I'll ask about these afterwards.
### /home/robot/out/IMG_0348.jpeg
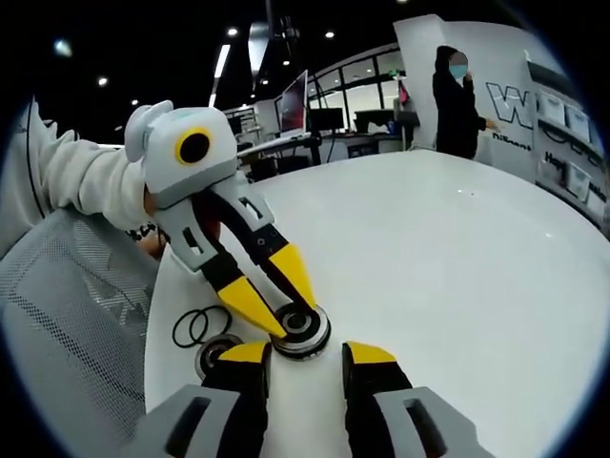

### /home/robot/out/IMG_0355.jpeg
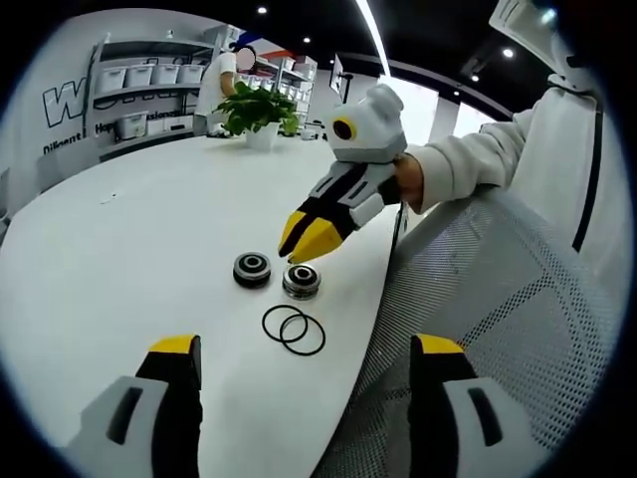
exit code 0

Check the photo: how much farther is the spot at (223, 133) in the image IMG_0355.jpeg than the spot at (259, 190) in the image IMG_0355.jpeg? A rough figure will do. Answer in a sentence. From the viewpoint, the spot at (223, 133) in the image IMG_0355.jpeg is farther than the spot at (259, 190) in the image IMG_0355.jpeg by approximately 0.58 m.
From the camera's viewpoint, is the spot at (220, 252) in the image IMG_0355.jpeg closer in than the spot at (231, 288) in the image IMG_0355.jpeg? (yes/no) No
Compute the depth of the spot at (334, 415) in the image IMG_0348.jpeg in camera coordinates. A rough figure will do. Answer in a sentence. Measured from the camera, the spot at (334, 415) in the image IMG_0348.jpeg is 0.09 m away.
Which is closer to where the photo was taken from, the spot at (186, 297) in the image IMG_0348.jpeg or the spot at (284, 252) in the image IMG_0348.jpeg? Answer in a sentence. Of the spot at (186, 297) in the image IMG_0348.jpeg and the spot at (284, 252) in the image IMG_0348.jpeg, the lower depth value goes to the spot at (284, 252) in the image IMG_0348.jpeg.
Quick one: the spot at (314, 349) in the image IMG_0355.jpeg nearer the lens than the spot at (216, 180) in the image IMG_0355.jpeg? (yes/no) Yes
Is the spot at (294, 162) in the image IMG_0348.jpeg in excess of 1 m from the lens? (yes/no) Yes
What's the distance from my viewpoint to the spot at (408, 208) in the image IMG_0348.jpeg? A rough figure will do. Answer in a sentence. The spot at (408, 208) in the image IMG_0348.jpeg is at a depth of 0.29 m.
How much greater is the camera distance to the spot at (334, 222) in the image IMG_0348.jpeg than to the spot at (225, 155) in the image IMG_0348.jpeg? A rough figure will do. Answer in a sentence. Measured from the camera, the spot at (334, 222) in the image IMG_0348.jpeg sits behind the spot at (225, 155) in the image IMG_0348.jpeg by 0.15 m.
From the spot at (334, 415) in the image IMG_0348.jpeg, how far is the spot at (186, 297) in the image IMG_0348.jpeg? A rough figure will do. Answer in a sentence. The actual distance between the spot at (334, 415) in the image IMG_0348.jpeg and the spot at (186, 297) in the image IMG_0348.jpeg is close to 0.19 m.
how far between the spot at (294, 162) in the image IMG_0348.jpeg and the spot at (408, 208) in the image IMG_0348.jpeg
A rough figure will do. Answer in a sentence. A string stretched from the spot at (294, 162) in the image IMG_0348.jpeg to the spot at (408, 208) in the image IMG_0348.jpeg would measure 2.27 m.
